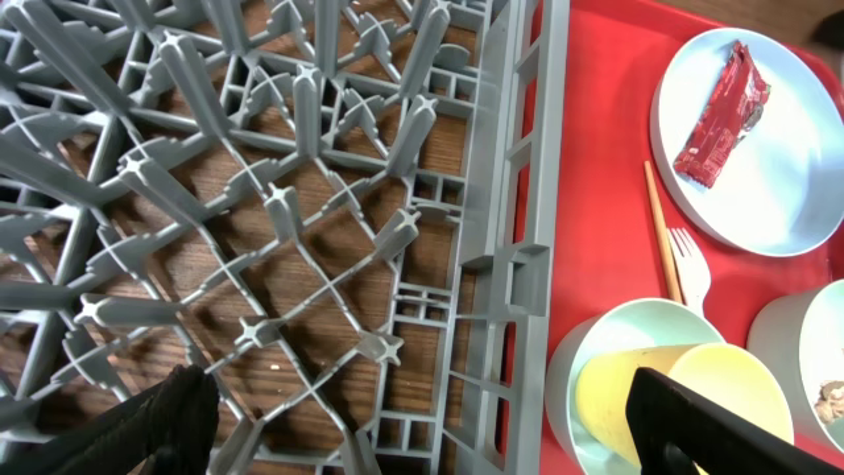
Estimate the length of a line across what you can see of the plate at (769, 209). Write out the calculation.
Actual size: about 17.7 cm
Edges: (747, 31), (747, 250)
Apparent size = 250 - 31 = 219 px
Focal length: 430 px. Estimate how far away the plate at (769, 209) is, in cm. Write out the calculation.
Distance = focal length * actual size / apparent size = 430 * 17.7 / 219 = 34.8 cm
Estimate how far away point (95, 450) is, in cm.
6.2
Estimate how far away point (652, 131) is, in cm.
32.1
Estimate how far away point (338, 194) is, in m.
0.233
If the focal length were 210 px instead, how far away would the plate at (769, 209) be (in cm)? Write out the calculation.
Distance = focal length * actual size / apparent size = 210 * 17.7 / 219 = 17.0 cm
